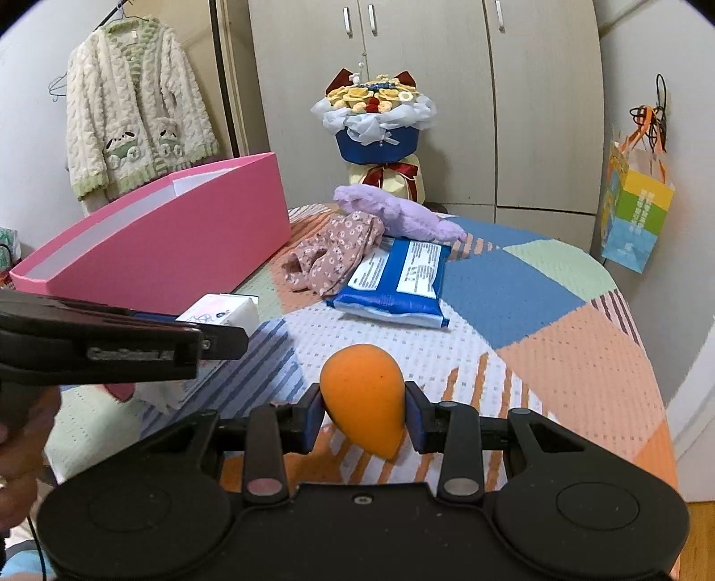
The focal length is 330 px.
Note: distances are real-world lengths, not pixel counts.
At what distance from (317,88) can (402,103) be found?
37.4 centimetres

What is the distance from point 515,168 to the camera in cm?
82.8

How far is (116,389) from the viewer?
193mm

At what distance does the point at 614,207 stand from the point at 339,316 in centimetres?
59.8

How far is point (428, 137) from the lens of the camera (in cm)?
84.5

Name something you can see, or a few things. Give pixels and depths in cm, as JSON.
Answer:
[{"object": "patchwork table cover", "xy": [514, 286], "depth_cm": 27.4}, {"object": "flower bouquet", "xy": [376, 121], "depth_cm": 61.2}, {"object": "hanging cardigan", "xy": [134, 116], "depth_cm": 73.5}, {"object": "orange teardrop sponge", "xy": [363, 393], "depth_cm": 12.5}, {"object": "coloured paper bag", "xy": [635, 210], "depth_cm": 43.4}]

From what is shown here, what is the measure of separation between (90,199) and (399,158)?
934mm

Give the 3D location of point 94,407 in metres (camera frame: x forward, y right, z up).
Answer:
(0.193, -0.211, -0.072)

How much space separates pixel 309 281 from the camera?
0.293 m

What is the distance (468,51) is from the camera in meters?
0.660

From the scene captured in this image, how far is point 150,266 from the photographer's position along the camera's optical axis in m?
0.213

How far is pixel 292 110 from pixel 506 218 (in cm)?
73.9

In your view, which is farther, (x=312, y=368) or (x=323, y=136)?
(x=323, y=136)

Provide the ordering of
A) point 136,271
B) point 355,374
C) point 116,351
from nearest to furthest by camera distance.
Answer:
point 116,351, point 355,374, point 136,271

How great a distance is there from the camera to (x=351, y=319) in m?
0.253

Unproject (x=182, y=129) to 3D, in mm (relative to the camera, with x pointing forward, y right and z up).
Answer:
(919, -637, 664)

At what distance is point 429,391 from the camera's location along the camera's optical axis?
19.0 centimetres
